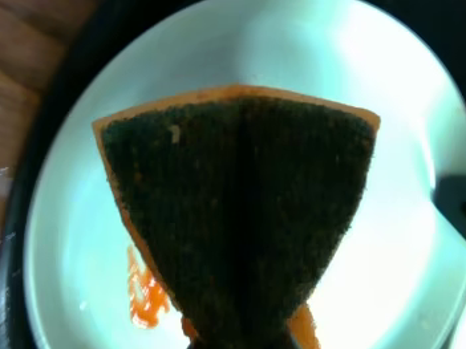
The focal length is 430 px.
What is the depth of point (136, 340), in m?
0.166
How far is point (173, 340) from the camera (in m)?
0.172
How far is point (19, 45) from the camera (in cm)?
13.9
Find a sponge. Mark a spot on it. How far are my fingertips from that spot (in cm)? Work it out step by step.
Where the fingertips would meet: pixel (238, 339), depth ≈ 9.5 cm
Sponge: pixel (236, 161), depth ≈ 7.8 cm
Ahead = object depth - fingertip depth = 7.8 - 9.5 = -1.7 cm
Right of the fingertips ≈ 0.0 cm
Down from the fingertips ≈ -3.8 cm
Straight-line distance = √(ahead² + right² + down²) = √((-1.7)² + 0.0² + (-3.8)²) = 4.2 cm
